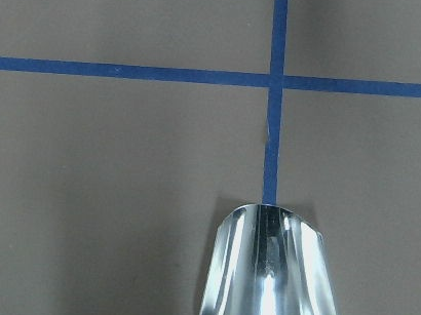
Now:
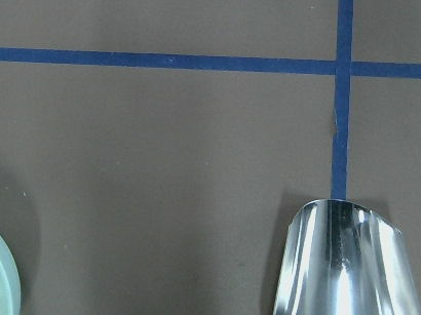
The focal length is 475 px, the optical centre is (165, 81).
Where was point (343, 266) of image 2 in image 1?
[268, 267]
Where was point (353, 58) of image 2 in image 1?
[285, 73]
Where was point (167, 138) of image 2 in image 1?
[111, 143]
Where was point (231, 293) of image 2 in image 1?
[166, 293]
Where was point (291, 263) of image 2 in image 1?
[219, 264]
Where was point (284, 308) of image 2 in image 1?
[212, 308]
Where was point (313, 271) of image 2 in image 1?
[241, 272]
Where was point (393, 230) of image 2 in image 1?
[315, 232]
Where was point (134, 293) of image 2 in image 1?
[74, 292]
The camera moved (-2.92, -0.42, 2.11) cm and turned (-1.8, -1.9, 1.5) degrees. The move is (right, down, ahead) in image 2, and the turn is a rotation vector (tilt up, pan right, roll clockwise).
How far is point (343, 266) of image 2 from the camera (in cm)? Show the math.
In image 1: (268, 267)
Lens distortion: small
With the camera's turn undone = (268, 267) rotated by (1.8, 1.9, -1.5) degrees = (288, 248)
Parallax in x = 288 - 343 = -55 px
Pixels from centre = 288 - 165 = 123 px
Depth = (focal length * move right - pixels from centre * move ahead) / parallax = (475 * (-2.92) - 123 * 2.11) / (-55) = (-1387 - 259.53) / (-55) = -1646.53 / (-55) = 29.9 cm
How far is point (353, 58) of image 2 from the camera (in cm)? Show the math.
In image 1: (285, 73)
Lens distortion: small
With the camera's turn undone = (285, 73) rotated by (1.8, 1.9, -1.5) degrees = (302, 55)
Parallax in x = 302 - 353 = -51 px
Pixels from centre = 302 - 165 = 137 px
Depth = (focal length * move right - pixels from centre * move ahead) / parallax = (475 * (-2.92) - 137 * 2.11) / (-51) = (-1387 - 289.07) / (-51) = -1676.07 / (-51) = 32.9 cm
